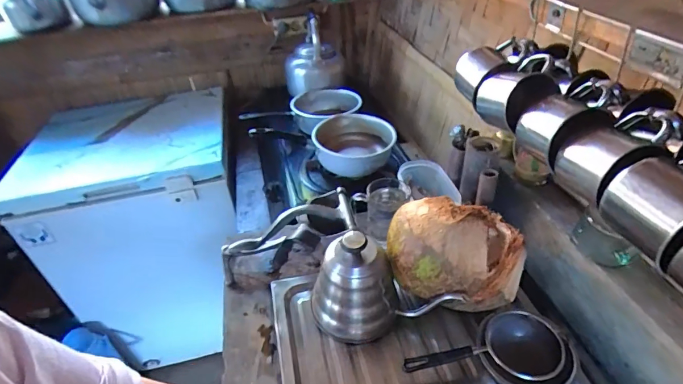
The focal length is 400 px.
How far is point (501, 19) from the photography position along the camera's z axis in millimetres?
798

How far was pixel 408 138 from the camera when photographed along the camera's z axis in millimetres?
1256

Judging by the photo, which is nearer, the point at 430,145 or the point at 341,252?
the point at 341,252

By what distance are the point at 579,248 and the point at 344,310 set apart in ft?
1.150

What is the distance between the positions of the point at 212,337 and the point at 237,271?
2.142ft

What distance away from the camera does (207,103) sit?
1383 mm

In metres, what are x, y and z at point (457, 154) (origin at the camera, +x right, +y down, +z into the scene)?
(0.225, -0.073, 0.774)

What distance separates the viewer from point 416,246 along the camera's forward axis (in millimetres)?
545

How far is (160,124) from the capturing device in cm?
126.8

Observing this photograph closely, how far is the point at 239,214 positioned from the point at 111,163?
43.0 cm

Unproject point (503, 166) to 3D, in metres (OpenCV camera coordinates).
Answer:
(0.307, -0.049, 0.757)

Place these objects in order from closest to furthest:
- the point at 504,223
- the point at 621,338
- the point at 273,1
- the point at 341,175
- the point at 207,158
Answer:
the point at 621,338 < the point at 504,223 < the point at 341,175 < the point at 207,158 < the point at 273,1

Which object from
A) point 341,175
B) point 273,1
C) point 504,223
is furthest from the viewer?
point 273,1

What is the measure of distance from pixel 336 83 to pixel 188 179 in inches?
21.35

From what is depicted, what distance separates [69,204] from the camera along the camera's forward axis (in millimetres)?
1052

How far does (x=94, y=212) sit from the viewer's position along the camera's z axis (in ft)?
3.524

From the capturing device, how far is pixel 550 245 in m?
0.636

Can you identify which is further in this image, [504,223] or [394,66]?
[394,66]

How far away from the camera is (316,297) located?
0.656 meters

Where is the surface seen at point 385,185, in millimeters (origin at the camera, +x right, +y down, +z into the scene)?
(82, -12, 742)

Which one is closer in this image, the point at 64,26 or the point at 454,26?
the point at 454,26

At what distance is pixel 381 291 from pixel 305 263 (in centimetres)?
20.1
